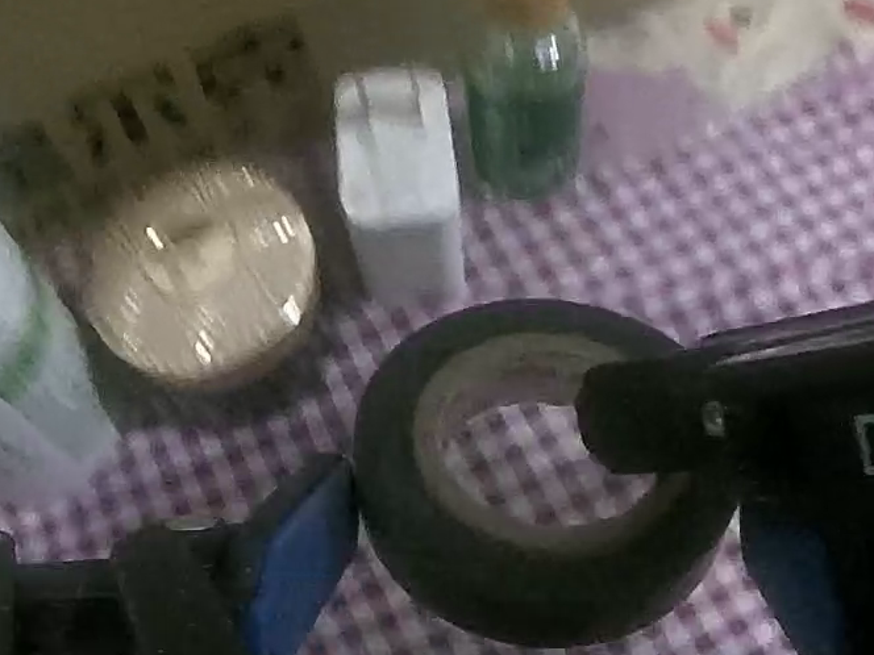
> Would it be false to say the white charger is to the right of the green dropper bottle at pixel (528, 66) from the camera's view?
Yes.
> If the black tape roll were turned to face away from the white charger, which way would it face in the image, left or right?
Right.
